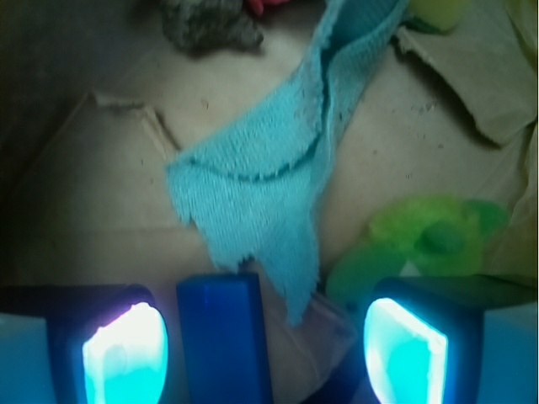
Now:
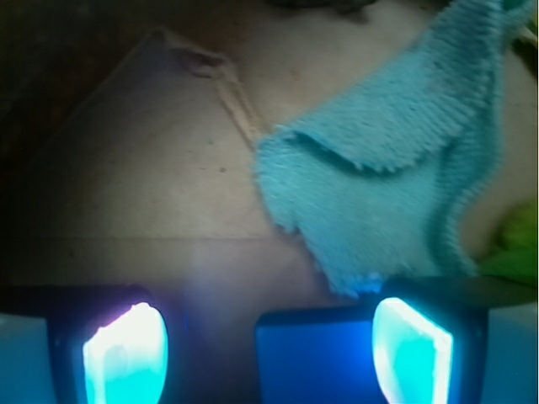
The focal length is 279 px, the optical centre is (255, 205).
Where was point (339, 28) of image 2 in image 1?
[239, 62]
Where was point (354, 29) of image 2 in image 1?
[250, 63]
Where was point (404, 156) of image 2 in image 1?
[271, 166]
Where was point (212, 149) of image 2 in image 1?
[145, 165]
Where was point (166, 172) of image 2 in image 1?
[113, 183]
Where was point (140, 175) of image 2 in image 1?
[95, 186]
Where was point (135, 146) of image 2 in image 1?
[90, 165]
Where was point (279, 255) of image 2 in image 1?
[195, 242]
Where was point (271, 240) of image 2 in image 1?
[189, 231]
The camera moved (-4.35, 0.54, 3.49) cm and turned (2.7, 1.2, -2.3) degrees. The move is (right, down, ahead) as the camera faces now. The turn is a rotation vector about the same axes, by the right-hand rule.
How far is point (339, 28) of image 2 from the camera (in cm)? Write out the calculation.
Same point in image 1: (239, 62)
Lens distortion: too large to triangulate
Depth by eye ≈ 11.1 cm
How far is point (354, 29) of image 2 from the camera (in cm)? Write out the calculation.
Same point in image 1: (250, 63)
Lens distortion: too large to triangulate
Depth by eye ≈ 11.0 cm
